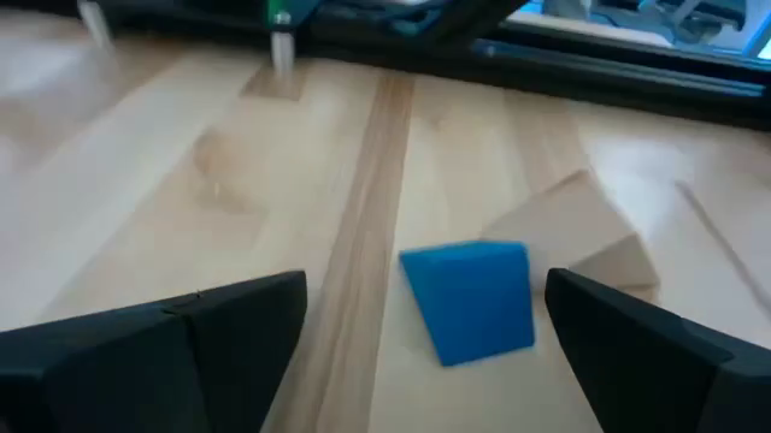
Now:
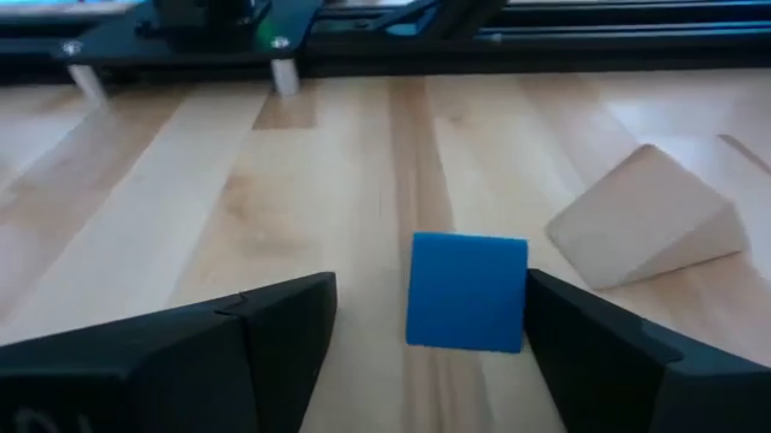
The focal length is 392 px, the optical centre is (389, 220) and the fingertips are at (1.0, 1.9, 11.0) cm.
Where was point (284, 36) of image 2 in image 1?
[288, 11]
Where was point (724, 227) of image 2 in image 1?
[631, 258]
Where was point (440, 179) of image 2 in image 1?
[398, 173]
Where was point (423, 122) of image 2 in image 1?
[402, 117]
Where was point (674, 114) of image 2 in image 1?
[642, 155]
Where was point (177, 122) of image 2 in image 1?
[172, 73]
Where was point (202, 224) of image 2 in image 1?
[163, 174]
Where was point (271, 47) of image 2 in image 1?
[274, 20]
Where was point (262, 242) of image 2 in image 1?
[216, 199]
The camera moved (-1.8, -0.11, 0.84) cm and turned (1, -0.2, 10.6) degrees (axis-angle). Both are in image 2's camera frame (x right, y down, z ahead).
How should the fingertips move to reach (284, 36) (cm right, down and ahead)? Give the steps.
In image 1: (288, 11)
Lens distortion: small
With the camera's turn undone = (288, 11) rotated by (-1, 0.2, -10.6) degrees = (255, 42)
Shift in x = 255 - 284 = -29 px
Pixels from centre = 255 - 389 = -134 px
Depth = (focal length * move right - pixels from centre * move ahead) / shift = (392 * (-1.8) - (-134) * 0.84) / (-29) = (-705.6 - (-112.56)) / (-29) = -593.04 / (-29) = 20.4 cm
Right of the camera = (x - centre x) * depth / focal length = (284 - 389) * 20.4 / 392 = -5.5 cm
Down from the camera = (y - centre y) * depth / focal length = (36 - 220) * 20.4 / 392 = -9.6 cm
From the fingertips = (right, down, depth) - fingertips = (-5.5, -9.6, 20.4) - (1.0, 1.9, 11.0) = (-6.5, -11.5, 9.4) cm
Between the fingers? no
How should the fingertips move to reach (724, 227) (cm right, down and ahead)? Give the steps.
In image 1: (631, 258)
Lens distortion: small
With the camera's turn undone = (631, 258) rotated by (-1, 0.2, -10.6) degrees = (637, 219)
Shift in x = 637 - 724 = -87 px
Pixels from centre = 637 - 389 = 248 px
Depth = (focal length * move right - pixels from centre * move ahead) / shift = (392 * (-1.8) - 248 * 0.84) / (-87) = (-705.6 - 208.32) / (-87) = -913.92 / (-87) = 10.5 cm
Right of the camera = (x - centre x) * depth / focal length = (724 - 389) * 10.5 / 392 = 9.0 cm
Down from the camera = (y - centre y) * depth / focal length = (227 - 220) * 10.5 / 392 = 0.2 cm
From the fingertips = (right, down, depth) - fingertips = (9.0, 0.2, 10.5) - (1.0, 1.9, 11.0) = (8.0, -1.7, -0.5) cm
Between the fingers? no
